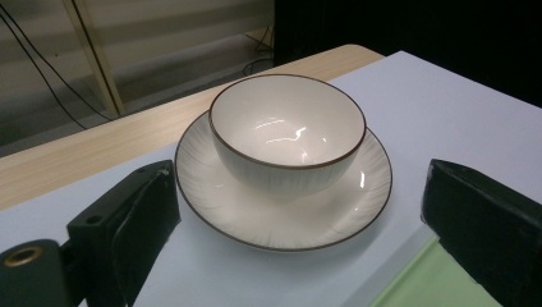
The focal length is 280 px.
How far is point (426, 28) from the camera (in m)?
0.797
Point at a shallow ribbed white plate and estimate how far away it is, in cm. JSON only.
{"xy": [309, 221], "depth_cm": 21.7}
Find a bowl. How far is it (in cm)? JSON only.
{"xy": [307, 113], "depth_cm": 24.7}
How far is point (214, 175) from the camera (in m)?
0.243
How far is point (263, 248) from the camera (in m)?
0.173
